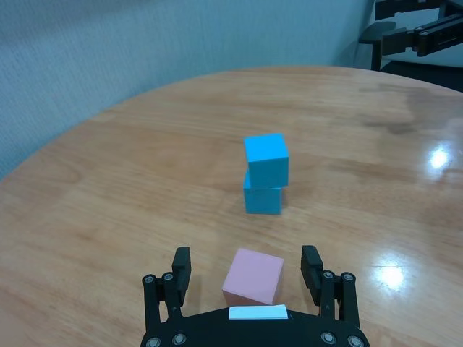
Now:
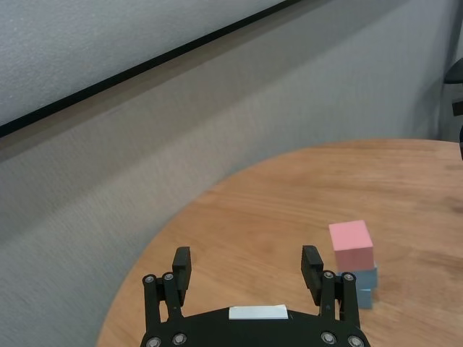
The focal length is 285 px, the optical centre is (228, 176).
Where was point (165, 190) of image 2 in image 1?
[44, 99]
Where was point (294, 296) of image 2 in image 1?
[197, 208]
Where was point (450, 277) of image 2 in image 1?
[358, 180]
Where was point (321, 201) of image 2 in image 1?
[236, 118]
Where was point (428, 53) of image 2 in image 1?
[349, 11]
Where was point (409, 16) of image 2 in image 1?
out of view
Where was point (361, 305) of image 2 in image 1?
[269, 211]
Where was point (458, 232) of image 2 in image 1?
[368, 142]
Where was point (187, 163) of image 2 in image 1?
[76, 67]
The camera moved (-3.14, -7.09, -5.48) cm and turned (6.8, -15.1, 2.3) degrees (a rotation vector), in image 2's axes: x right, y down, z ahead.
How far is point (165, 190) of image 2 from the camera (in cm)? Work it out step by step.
Same point in image 1: (44, 99)
Lens distortion: small
Corrected for the turn = (44, 99) rotated by (-6.8, 15.1, -2.3) degrees = (138, 146)
Parallax in y = 146 - 190 = -44 px
Pixels from centre = 146 - 176 = -30 px
Depth = (focal length * move down - pixels from centre * move ahead) / parallax = (285 * (-7.09) - (-30) * (-5.48)) / (-44) = (-2020.65 - 164.4) / (-44) = -2185.05 / (-44) = 49.7 cm
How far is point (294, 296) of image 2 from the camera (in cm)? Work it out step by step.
Same point in image 1: (197, 208)
Lens distortion: small
Corrected for the turn = (197, 208) rotated by (-6.8, 15.1, -2.3) degrees = (275, 243)
Parallax in y = 243 - 296 = -53 px
Pixels from centre = 243 - 176 = 67 px
Depth = (focal length * move down - pixels from centre * move ahead) / parallax = (285 * (-7.09) - 67 * (-5.48)) / (-53) = (-2020.65 - (-367.16)) / (-53) = -1653.49 / (-53) = 31.2 cm
